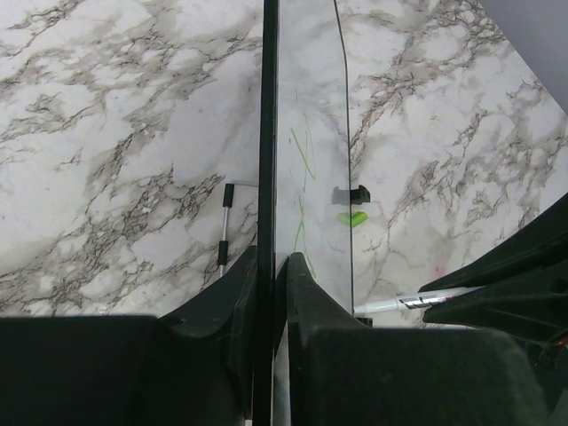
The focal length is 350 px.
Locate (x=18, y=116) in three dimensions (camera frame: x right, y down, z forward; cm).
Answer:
(-26.7, -10.0, 34.2)

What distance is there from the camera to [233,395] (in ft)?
0.26

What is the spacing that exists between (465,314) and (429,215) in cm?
27.0

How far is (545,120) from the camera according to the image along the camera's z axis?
588 millimetres

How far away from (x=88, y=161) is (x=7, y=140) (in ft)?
0.24

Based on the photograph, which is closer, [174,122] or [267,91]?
[267,91]

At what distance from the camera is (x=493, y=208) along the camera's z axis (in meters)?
0.51

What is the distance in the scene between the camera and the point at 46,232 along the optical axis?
0.33 meters

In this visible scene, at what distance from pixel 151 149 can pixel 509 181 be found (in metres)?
0.52

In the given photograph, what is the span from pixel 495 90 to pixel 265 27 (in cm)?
56.7

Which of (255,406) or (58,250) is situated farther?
(58,250)

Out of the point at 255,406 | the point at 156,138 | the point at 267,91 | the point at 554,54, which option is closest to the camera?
the point at 255,406

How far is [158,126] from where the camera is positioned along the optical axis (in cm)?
38.2

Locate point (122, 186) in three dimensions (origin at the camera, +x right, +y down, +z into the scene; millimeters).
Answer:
(-171, -32, 359)

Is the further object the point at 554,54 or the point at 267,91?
the point at 554,54

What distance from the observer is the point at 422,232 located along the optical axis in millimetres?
466

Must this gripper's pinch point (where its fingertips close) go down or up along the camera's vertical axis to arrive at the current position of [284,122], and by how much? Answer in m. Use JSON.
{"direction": "up", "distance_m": 0.058}

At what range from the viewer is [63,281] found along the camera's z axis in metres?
0.33

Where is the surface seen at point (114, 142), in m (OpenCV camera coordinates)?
(-0.181, -0.079, 0.365)

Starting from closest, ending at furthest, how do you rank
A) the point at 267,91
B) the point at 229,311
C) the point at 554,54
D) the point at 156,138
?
the point at 229,311
the point at 267,91
the point at 156,138
the point at 554,54

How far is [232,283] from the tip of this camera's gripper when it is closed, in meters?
0.05

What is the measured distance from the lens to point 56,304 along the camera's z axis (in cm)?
32.2

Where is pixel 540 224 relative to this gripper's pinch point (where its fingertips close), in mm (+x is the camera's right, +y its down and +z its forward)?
(160, -15, 58)

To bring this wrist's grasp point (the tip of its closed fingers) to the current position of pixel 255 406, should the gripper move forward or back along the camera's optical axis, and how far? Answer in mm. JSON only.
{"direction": "back", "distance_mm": 43}

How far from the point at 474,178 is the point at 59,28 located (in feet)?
1.84

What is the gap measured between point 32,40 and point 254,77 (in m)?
0.24

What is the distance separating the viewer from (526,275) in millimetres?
202
